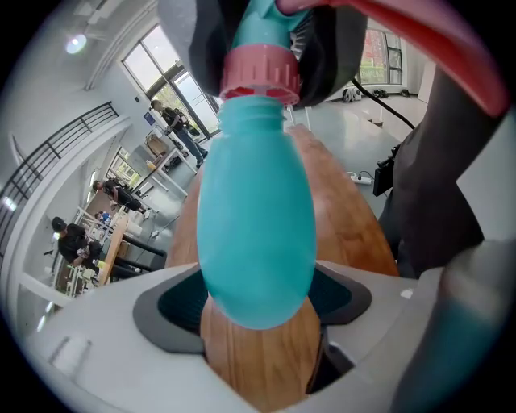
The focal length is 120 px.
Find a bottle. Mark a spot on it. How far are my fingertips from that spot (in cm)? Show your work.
Where the fingertips would meet: pixel (266, 258), depth ≈ 11.0 cm
Bottle: pixel (255, 214), depth ≈ 6.7 cm
Ahead = object depth - fingertip depth = 6.7 - 11.0 = -4.3 cm
Right of the fingertips ≈ -1.0 cm
Down from the fingertips ≈ -4.7 cm
Total distance = √(ahead² + right² + down²) = √((-4.3)² + (-1.0)² + (-4.7)²) = 6.4 cm
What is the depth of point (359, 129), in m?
1.451
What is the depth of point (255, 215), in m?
0.067
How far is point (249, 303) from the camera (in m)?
0.075
